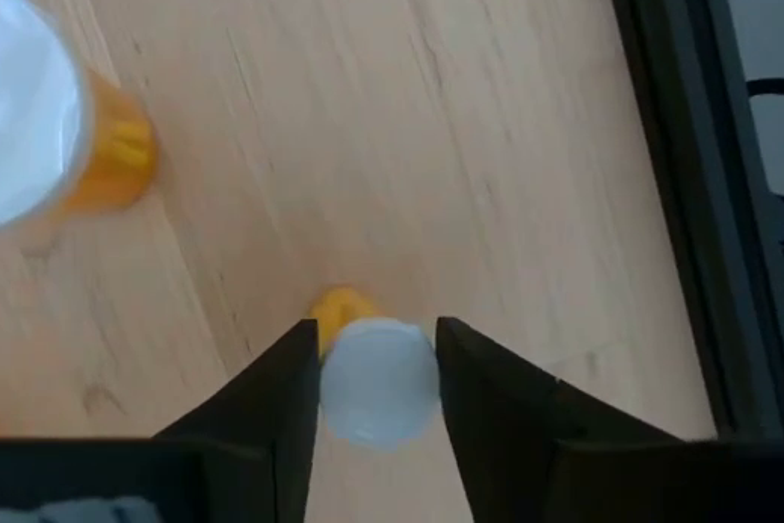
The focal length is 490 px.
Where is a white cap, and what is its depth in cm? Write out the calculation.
Location: (379, 372)
Edge pixels: (379, 319), (379, 448)
Size in the image = 448 − 319 = 129 px
Physical size ≈ 2.6 cm
Distance from the camera = focal length × physical size / size in the image = 490 × 2.6 / 129 = 9.9 cm
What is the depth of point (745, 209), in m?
0.15
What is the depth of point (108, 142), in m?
0.11
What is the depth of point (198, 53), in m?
0.15
